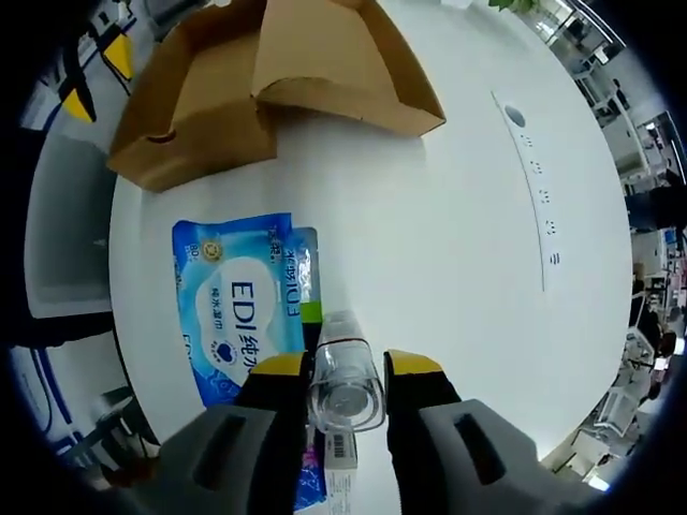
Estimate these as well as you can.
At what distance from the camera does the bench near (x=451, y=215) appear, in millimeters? 201 millimeters or so.
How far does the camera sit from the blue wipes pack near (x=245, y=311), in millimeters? Roughly 152 millimeters from the viewpoint.
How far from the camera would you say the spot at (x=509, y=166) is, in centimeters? About 21.0 centimeters.
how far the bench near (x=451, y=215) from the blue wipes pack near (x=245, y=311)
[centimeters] I'd say 20.1 centimeters.
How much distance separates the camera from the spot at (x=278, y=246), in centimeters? 15.6 centimeters or so.
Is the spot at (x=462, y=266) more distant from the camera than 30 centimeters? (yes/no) No.
